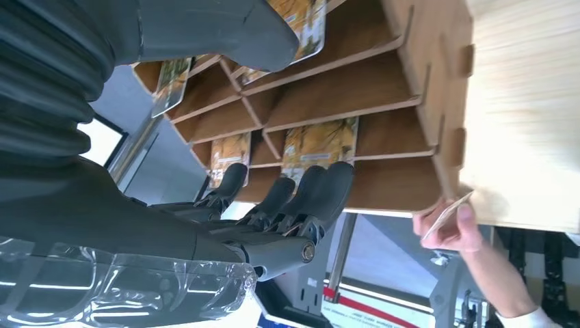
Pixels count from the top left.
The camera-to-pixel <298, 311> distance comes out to 1.23 m.
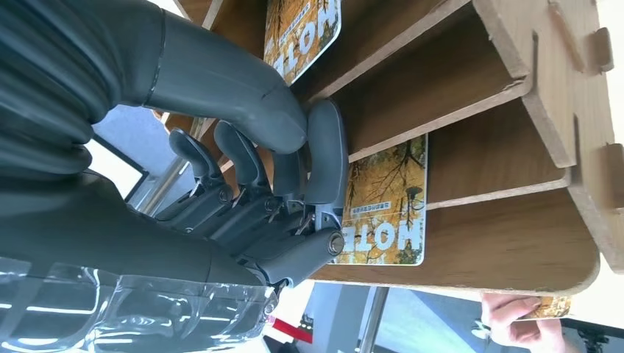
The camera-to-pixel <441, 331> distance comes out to 3.58 m.
